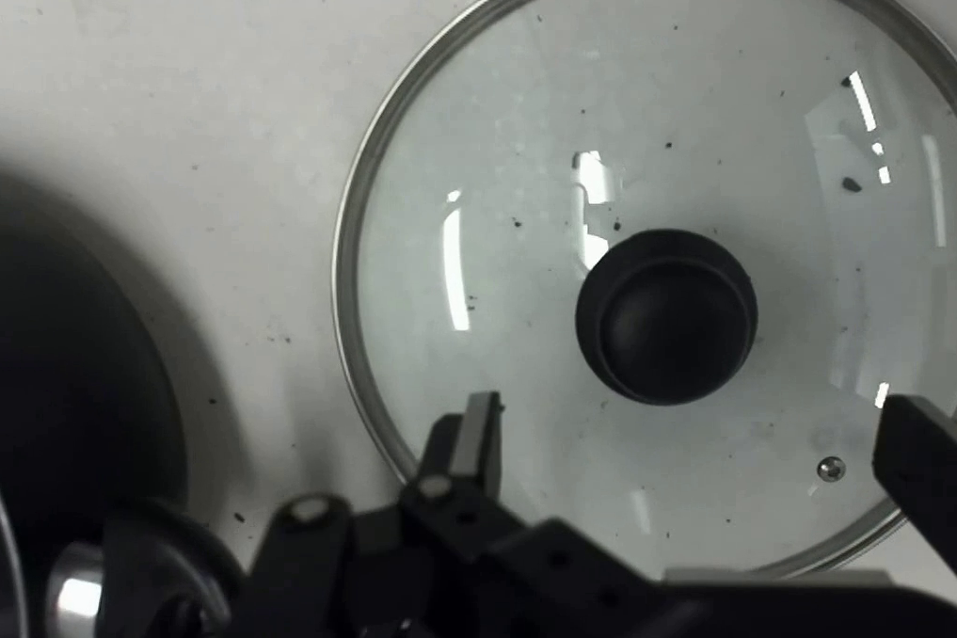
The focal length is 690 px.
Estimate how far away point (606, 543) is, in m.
0.288
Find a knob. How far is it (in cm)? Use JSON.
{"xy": [669, 321], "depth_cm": 21.0}
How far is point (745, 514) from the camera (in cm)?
27.9
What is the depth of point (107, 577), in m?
0.185
